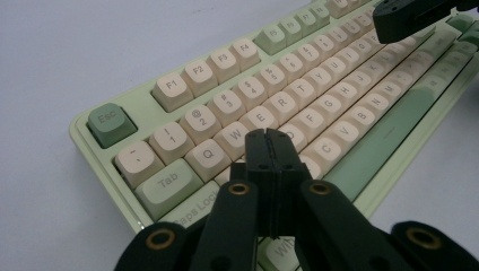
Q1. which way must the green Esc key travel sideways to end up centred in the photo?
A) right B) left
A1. A) right

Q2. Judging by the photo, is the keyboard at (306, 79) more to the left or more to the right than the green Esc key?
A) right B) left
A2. A) right

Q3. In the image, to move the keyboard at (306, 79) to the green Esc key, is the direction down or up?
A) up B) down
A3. B) down

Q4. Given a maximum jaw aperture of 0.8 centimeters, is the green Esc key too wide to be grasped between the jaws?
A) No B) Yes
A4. B) Yes

